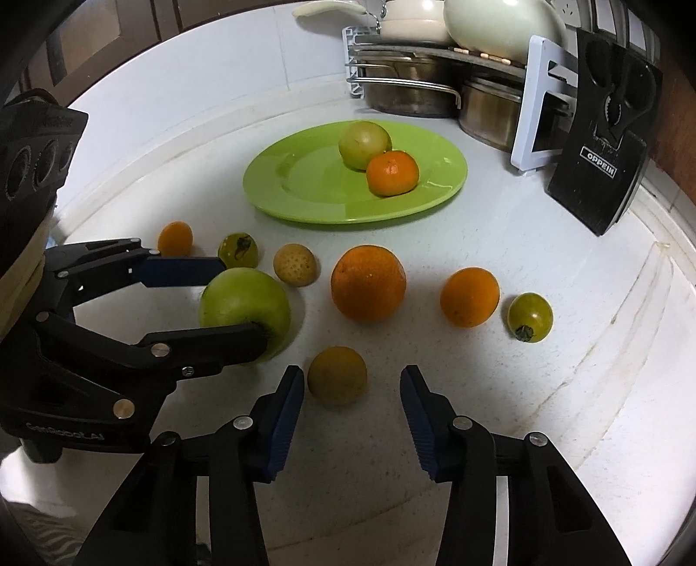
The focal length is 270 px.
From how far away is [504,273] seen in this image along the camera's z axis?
0.163 m

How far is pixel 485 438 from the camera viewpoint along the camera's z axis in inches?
2.55

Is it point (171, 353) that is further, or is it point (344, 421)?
point (344, 421)

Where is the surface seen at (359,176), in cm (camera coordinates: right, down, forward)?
(0.7, -11.5, 23.3)

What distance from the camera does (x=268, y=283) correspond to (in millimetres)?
123

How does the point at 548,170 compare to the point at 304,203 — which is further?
the point at 548,170

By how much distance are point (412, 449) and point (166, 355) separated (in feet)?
0.364

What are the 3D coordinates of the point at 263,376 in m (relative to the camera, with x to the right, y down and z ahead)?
(-0.048, 0.042, 0.137)

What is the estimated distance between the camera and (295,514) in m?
0.094

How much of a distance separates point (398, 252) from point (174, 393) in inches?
6.88

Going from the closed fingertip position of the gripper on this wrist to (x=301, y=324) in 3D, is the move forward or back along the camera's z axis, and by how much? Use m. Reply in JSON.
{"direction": "forward", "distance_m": 0.025}

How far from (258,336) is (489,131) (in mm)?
361

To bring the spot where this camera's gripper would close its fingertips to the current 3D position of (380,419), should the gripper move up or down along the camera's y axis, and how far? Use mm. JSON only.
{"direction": "down", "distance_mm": 21}

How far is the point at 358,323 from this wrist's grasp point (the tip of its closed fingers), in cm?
3.2

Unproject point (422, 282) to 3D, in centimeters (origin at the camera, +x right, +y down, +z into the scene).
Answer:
(4.4, -1.0, 16.4)

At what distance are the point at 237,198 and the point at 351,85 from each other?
0.379 meters

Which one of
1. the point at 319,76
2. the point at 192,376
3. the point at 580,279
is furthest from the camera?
the point at 319,76

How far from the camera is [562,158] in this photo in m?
0.181

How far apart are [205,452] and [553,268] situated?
0.232 m

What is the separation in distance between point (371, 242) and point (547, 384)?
14.9 cm

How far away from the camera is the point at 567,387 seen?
0.114 m

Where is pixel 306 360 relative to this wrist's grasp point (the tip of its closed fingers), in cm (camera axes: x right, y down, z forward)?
(-2.5, -0.3, 1.2)

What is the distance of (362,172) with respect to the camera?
23.7 cm

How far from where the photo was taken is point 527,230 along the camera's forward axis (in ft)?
0.615

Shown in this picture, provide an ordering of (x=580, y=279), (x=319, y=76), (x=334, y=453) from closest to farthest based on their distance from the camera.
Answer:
(x=334, y=453), (x=580, y=279), (x=319, y=76)

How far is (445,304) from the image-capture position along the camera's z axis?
13.7cm
